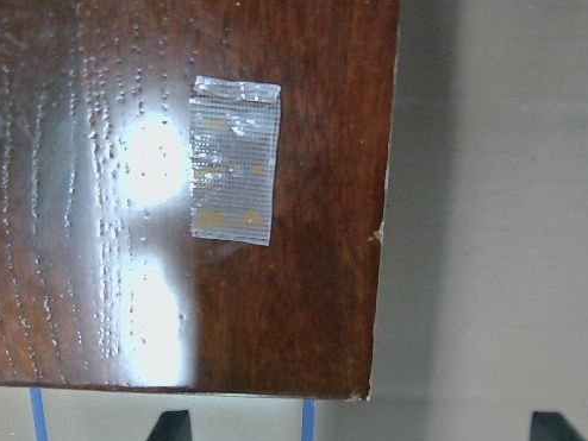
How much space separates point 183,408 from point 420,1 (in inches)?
14.85

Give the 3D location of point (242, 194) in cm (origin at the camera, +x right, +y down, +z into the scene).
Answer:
(-2.0, -1.0, 21.1)

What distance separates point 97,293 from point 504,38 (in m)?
0.316

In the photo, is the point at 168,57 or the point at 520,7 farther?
the point at 520,7

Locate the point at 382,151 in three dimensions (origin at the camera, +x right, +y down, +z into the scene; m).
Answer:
(0.033, -0.025, 0.205)

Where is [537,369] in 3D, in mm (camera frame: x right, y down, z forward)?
(200, 122, 445)

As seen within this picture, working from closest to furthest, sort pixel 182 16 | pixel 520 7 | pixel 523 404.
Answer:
pixel 182 16 → pixel 520 7 → pixel 523 404

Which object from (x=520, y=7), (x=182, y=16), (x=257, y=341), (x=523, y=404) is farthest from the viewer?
(x=523, y=404)

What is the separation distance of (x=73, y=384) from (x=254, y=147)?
130mm

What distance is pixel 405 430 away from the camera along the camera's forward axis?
465 millimetres

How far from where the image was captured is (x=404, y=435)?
1.528 ft

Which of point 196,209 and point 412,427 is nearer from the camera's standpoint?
point 196,209

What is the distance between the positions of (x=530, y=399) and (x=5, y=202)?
1.379 feet

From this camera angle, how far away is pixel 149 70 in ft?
0.662

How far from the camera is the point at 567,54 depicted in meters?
0.384

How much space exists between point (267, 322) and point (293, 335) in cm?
1.2

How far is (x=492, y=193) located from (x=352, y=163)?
0.786ft

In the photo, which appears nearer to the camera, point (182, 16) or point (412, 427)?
point (182, 16)

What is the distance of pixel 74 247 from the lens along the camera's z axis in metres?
0.220

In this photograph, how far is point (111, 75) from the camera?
0.203 meters

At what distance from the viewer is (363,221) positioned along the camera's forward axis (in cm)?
21.2

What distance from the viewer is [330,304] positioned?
0.221 metres

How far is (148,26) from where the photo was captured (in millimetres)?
198
